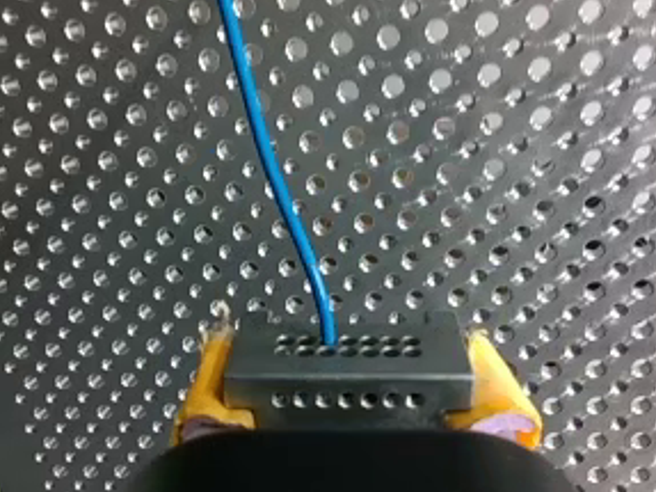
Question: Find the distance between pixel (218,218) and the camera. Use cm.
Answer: 33.4 centimetres

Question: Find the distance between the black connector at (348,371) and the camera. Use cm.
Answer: 11.2 centimetres

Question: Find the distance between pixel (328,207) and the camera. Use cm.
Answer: 31.9 centimetres

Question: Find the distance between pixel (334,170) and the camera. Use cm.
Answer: 31.3 centimetres

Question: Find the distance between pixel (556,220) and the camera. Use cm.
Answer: 30.1 centimetres

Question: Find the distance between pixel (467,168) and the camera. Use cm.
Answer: 30.1 centimetres

